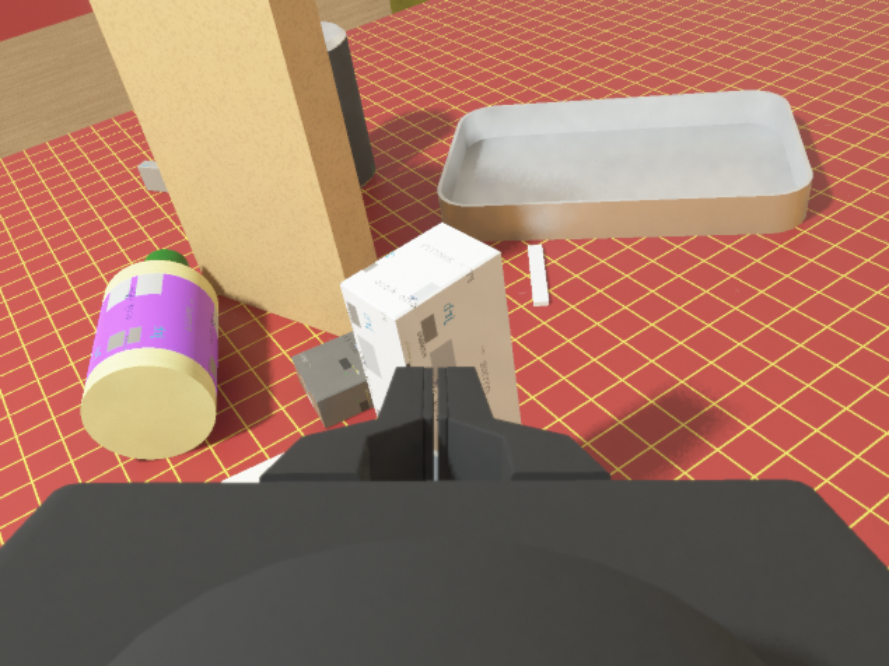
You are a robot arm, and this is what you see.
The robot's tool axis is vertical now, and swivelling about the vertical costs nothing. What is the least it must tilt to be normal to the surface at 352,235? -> roughly 90°
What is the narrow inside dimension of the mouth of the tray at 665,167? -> roughly 15cm
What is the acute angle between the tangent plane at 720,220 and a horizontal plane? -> roughly 90°
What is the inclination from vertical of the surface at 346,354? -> roughly 90°
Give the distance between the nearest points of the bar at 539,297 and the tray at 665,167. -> roughly 1cm
